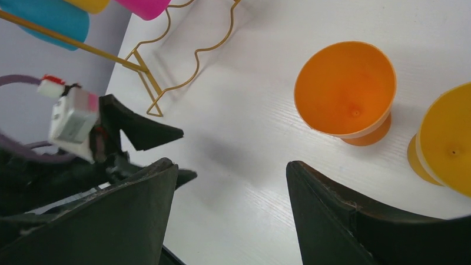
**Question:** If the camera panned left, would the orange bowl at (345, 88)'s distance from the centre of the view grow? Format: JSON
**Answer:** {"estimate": "yes"}

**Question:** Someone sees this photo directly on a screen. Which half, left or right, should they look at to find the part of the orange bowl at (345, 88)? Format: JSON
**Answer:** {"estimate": "right"}

